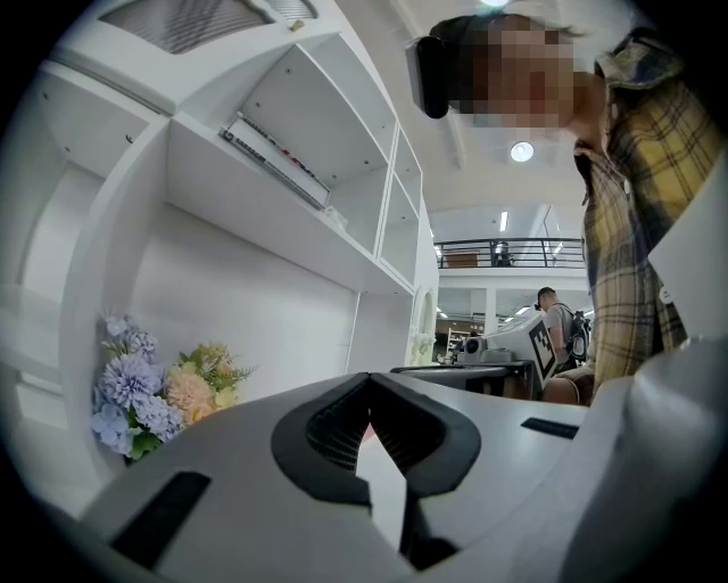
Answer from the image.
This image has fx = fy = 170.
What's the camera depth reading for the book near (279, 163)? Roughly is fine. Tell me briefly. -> About 0.17 m from the camera.
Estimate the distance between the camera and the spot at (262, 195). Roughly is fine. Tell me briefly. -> 0.20 m from the camera.
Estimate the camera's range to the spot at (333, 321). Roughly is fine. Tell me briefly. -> Approximately 0.62 m.
